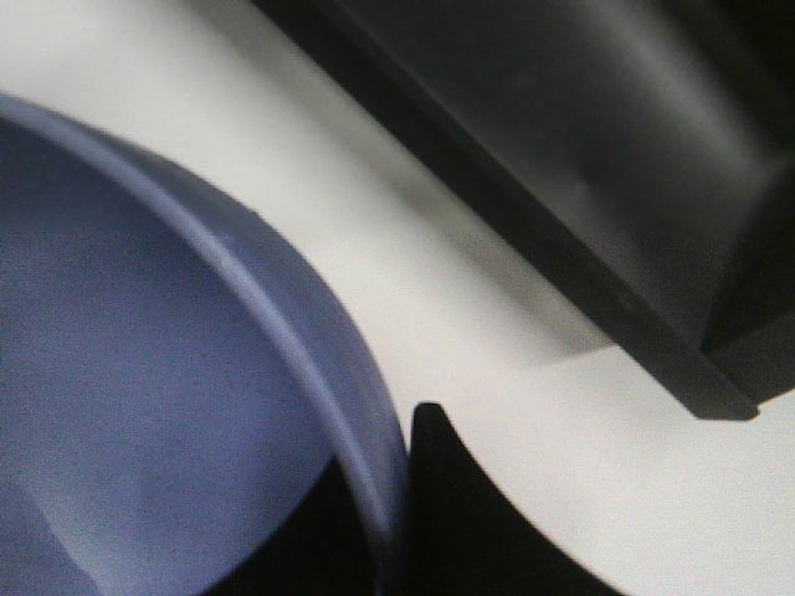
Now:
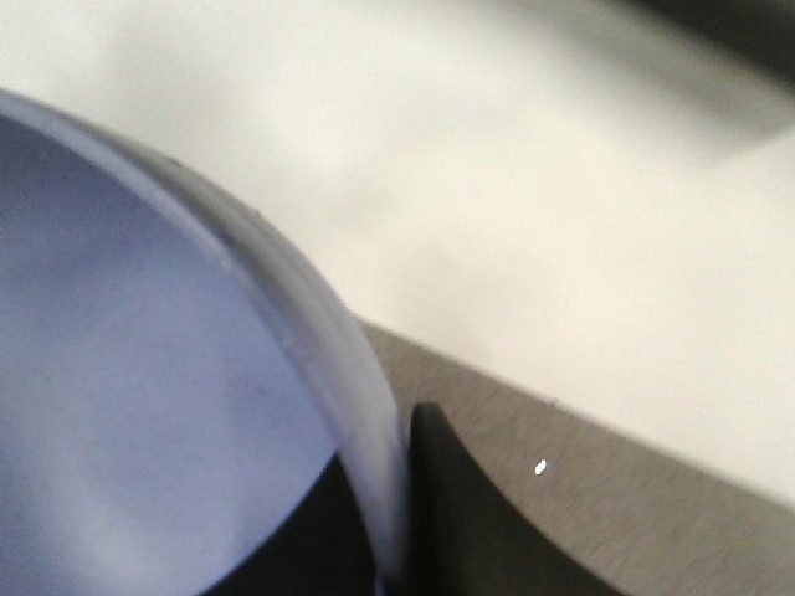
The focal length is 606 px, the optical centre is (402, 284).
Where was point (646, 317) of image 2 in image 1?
hidden
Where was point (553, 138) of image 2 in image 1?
[402, 316]
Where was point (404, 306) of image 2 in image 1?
hidden
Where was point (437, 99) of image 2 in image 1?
[308, 257]
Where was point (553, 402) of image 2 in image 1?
hidden
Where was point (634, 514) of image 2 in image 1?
out of view
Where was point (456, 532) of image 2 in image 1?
on the gripper
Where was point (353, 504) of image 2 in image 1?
on the gripper
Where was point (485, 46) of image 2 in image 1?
[361, 226]
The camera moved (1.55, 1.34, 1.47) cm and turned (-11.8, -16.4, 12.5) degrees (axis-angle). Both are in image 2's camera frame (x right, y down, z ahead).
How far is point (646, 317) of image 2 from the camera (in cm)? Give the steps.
In image 1: hidden, so can't triangulate
Depth ≈ 40.5 cm
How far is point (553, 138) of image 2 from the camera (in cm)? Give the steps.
In image 1: (402, 316)
Lens distortion: small
Without the rotation = (402, 316) rotated by (11.8, 16.4, -12.5) degrees = (574, 169)
Disparity in y = 169 − 138 = 31 px
Pixels from centre = 169 − 284 = -115 px
Depth = (focal length × move down − pixels from centre × move ahead) / disparity = (606 × 1.34 − (-115) × 1.47) / 31 = (812.04 − (-169.05)) / 31 = 981.09 / 31 = 31.6 cm
